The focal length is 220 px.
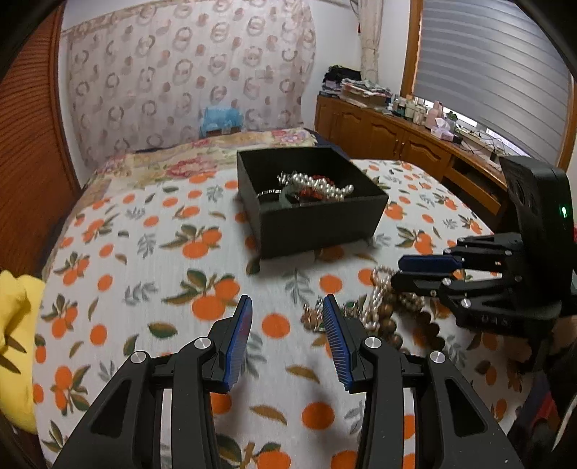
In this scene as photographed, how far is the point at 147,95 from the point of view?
125.6 centimetres

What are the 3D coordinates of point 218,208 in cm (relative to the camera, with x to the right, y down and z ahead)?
(-8.3, -4.4, 25.3)

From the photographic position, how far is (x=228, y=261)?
19.8cm

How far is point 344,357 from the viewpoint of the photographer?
2.92 inches

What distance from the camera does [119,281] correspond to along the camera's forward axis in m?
0.166

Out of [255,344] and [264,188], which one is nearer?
[255,344]

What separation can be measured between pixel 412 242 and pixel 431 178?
264 mm

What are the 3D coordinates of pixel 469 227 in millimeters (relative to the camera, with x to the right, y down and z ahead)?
(306, -31, 282)

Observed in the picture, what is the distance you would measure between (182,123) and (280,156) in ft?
6.211

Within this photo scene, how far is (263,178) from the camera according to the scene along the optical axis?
0.270 metres

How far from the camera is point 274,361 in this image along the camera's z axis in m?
0.138

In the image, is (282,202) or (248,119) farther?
(248,119)

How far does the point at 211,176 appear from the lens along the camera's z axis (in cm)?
30.3

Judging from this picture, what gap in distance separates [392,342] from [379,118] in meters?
1.684

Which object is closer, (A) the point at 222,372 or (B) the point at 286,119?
(A) the point at 222,372

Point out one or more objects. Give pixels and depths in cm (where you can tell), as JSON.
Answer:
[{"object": "orange-print cloth", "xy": [152, 260], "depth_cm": 18.9}, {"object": "thin metal bangle", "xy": [269, 192]}, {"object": "black box", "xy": [310, 202]}]

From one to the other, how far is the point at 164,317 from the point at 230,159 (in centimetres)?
103.3

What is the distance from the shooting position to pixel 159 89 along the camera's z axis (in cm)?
128.2
